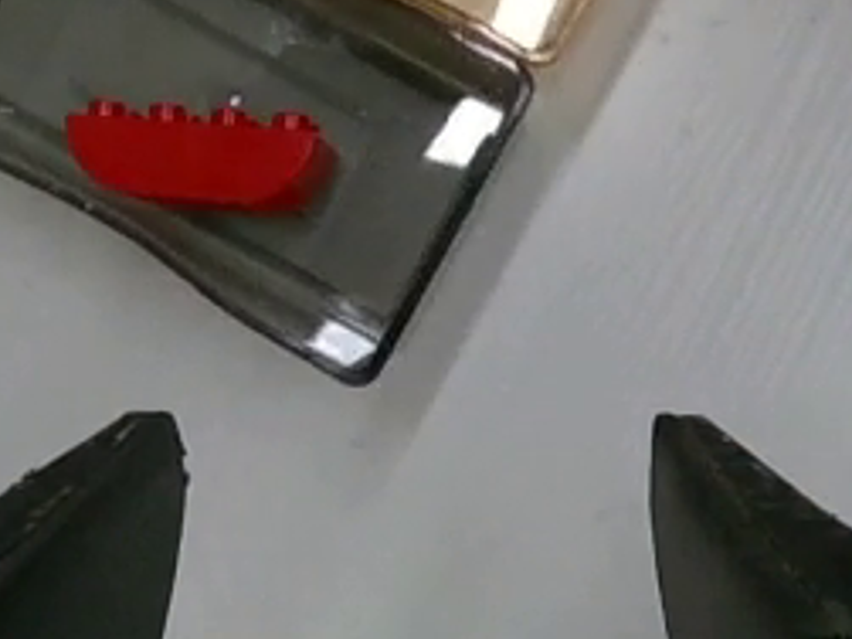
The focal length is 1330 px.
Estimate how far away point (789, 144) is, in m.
0.349
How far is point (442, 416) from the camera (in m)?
0.357
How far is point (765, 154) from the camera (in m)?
0.349
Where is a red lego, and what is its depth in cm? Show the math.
Pixel: (171, 158)
Edges: (68, 148), (332, 165)
Apparent size = sqrt((332 - 68)**2 + (165 - 148)**2) = 265 px
Real size ~ 6.6 cm
Distance = focal length * real size / apparent size = 1330 * 6.6 / 265 = 33.1 cm
